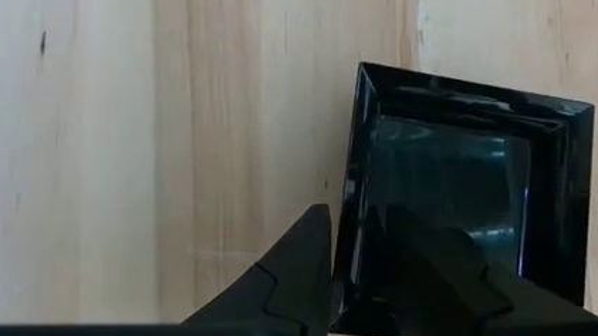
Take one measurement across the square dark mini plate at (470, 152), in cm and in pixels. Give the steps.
True span ≈ 5.9 cm
Edges: (344, 197), (587, 224)
Span in pixels = √((587 - 344)² + (224 - 197)²) = 244 px
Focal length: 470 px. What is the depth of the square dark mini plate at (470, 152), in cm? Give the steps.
Depth = focal length · true span / span in pixels = 470 · 5.9 / 244 = 11.4 cm
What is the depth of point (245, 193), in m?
0.12
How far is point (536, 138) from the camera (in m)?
0.12
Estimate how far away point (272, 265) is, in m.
0.07
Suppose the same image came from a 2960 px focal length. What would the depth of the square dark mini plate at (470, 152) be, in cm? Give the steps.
Depth = focal length · true span / span in pixels = 2960 · 5.9 / 244 = 71.6 cm
